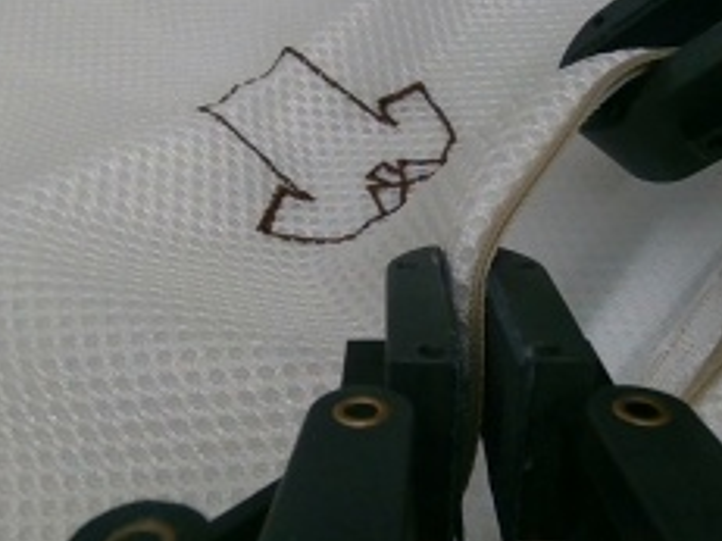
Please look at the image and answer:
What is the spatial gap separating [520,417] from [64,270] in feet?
0.366

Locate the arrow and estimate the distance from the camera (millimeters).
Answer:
(329, 151), 169 millimeters

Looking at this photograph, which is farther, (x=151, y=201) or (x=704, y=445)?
(x=151, y=201)

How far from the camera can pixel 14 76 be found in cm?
20.1

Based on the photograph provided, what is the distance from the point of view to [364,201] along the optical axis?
161 millimetres

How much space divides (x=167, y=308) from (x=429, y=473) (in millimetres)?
83

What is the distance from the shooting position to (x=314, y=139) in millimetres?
170

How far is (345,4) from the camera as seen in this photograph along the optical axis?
8.04 inches

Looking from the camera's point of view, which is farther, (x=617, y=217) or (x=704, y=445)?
(x=617, y=217)

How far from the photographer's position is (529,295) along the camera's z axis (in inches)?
3.39

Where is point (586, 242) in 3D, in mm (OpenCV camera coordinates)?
(50, -6, 149)

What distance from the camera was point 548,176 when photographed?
0.160 meters

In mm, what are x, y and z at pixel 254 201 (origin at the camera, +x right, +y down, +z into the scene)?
(-25, -16, 161)

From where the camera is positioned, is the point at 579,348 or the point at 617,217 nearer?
the point at 579,348

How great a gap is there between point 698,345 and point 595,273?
2.5 cm

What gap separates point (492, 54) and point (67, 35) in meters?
0.130

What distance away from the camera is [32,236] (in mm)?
153

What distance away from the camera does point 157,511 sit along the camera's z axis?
0.061 metres
